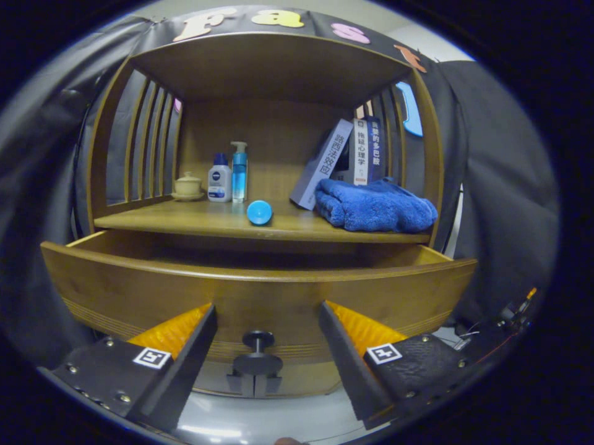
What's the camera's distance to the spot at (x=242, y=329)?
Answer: 5.4 in
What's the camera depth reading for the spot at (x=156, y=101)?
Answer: 12.6 in
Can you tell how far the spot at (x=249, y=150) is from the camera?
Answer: 21.3 in
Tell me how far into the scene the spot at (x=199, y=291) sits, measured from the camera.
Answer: 5.0 in
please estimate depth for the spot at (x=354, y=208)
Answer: 10.0 in
